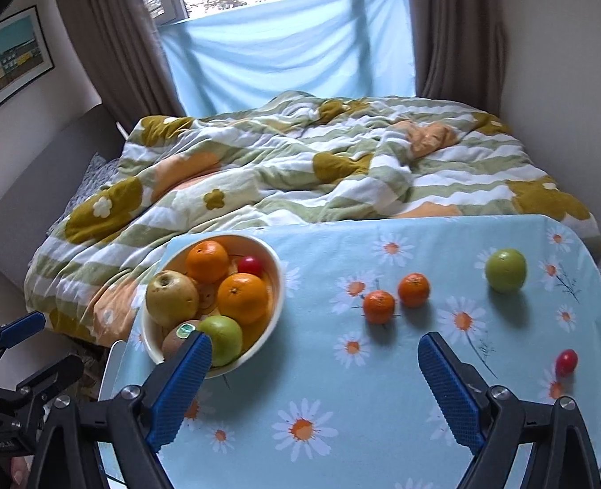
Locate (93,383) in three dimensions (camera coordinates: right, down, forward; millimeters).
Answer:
(-967, 612, 862)

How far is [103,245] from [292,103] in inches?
37.61

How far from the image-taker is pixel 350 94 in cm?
133.4

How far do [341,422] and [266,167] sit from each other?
71.3cm

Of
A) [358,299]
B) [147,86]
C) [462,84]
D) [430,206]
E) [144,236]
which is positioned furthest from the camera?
[147,86]

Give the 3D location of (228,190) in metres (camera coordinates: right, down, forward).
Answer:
(-0.210, -0.159, 0.765)

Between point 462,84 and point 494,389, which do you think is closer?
point 494,389

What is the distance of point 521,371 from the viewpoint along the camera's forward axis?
19.9 cm

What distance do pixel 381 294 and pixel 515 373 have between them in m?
0.183

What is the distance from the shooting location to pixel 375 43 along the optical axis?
110.7 cm

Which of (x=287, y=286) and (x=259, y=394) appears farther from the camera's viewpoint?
(x=287, y=286)

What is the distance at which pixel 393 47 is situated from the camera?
3.644ft

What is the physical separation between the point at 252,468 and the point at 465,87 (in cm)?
160.7

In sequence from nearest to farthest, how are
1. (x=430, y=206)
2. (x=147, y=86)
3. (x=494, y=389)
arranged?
(x=494, y=389)
(x=430, y=206)
(x=147, y=86)

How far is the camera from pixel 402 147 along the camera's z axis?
73.0cm

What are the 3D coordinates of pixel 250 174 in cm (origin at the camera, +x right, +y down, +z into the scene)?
(-14.7, -20.5, 77.5)

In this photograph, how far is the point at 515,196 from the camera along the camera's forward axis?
0.515 m

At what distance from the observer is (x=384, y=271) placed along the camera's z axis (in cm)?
32.4

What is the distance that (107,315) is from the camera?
2.015 ft

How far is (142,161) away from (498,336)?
1201 millimetres

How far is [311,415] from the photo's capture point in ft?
0.758

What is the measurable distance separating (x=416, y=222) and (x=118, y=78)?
5.232 ft
